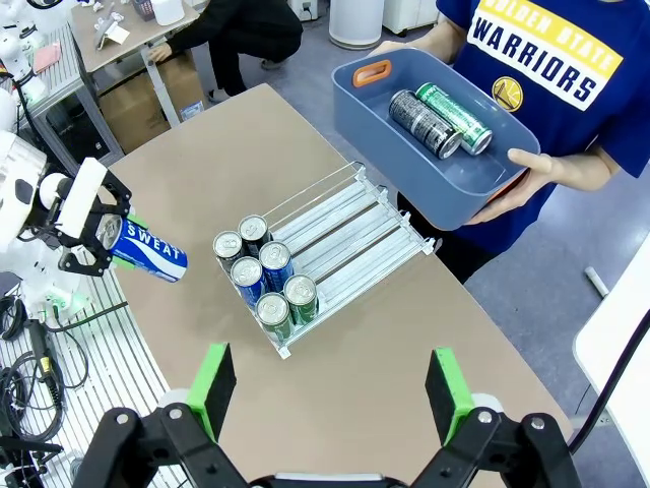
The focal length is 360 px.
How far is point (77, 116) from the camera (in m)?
1.83
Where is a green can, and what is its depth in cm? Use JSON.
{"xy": [477, 136], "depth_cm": 48.3}
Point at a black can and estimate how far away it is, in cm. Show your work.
Location: (254, 229)
Edge pixels: (243, 241), (268, 230)
Apparent size = sqrt((268 - 243)^2 + (241 - 230)^2) = 27 px
True size: about 4.8 cm
Depth = focal length * true size / apparent size = 360 * 4.8 / 27 = 64.0 cm
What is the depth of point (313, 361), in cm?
65.5
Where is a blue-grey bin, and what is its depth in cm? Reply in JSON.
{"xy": [450, 188], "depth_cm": 42.6}
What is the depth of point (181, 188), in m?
0.82
